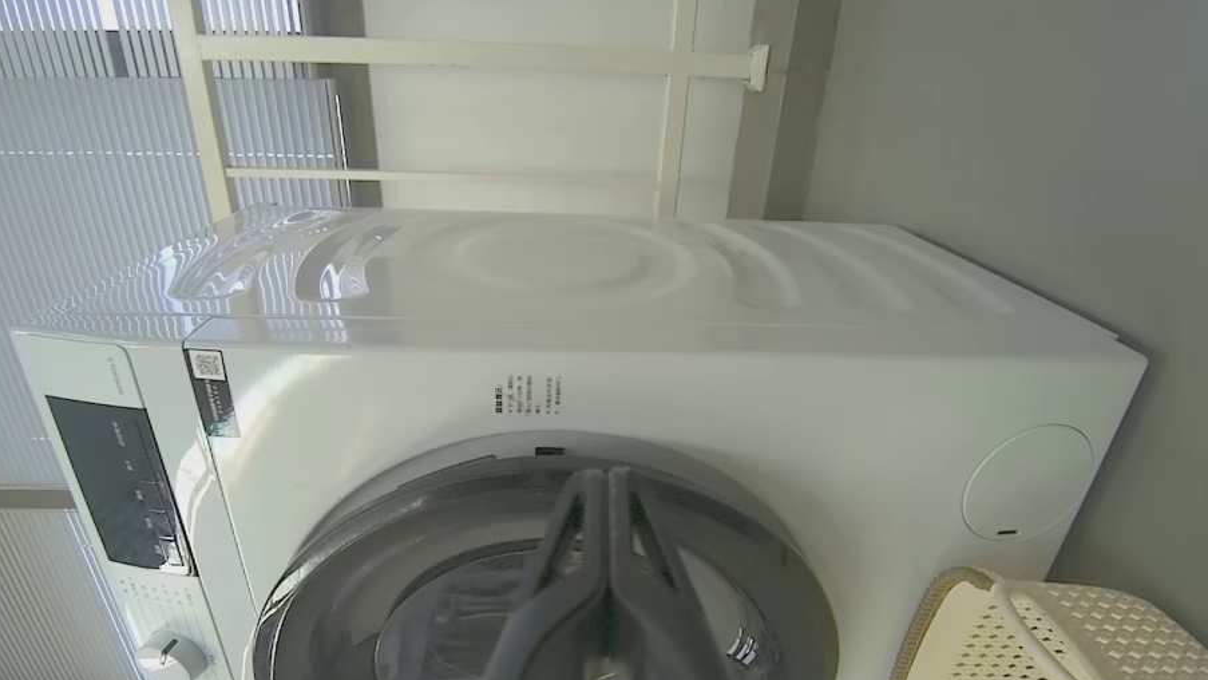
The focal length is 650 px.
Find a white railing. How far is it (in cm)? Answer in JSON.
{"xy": [678, 64], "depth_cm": 99.6}
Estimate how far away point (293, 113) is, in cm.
103.0
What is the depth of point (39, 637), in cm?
148.4
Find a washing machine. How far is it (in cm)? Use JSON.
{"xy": [335, 388], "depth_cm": 42.9}
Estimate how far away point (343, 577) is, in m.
0.448
